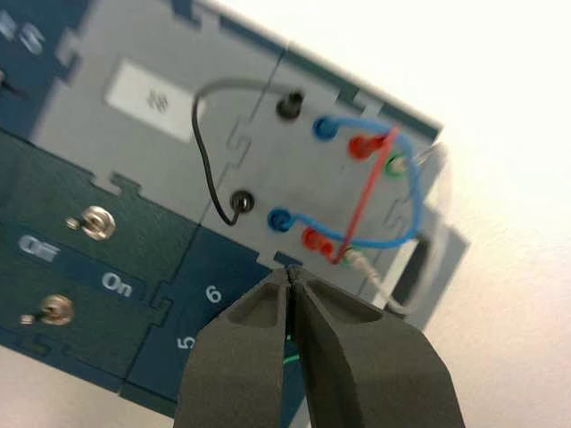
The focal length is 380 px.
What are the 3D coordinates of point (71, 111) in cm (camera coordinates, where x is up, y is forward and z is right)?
(5.5, 19.4, -11.3)

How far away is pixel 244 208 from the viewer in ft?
0.69

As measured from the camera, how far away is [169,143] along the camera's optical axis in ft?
0.66

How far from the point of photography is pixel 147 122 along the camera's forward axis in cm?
20.0

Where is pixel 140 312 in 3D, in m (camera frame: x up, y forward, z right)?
(-0.055, 0.209, -0.081)

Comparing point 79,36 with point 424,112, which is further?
point 424,112

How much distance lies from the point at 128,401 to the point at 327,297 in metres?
0.17

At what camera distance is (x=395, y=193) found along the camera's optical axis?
0.721ft

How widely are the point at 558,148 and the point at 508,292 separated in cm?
9.1

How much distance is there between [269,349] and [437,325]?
18.8 cm

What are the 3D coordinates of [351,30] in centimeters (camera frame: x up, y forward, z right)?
(10.1, 21.0, 3.6)

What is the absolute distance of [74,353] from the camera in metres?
0.21

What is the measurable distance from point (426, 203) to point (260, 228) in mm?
96

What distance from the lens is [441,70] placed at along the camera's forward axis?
218mm

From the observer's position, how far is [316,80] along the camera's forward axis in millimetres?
208

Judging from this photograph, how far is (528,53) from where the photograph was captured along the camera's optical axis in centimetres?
22.4

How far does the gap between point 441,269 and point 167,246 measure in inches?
6.25

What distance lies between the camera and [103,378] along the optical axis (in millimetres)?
210

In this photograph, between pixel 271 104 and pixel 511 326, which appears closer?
pixel 271 104

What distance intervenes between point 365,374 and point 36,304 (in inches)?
7.91
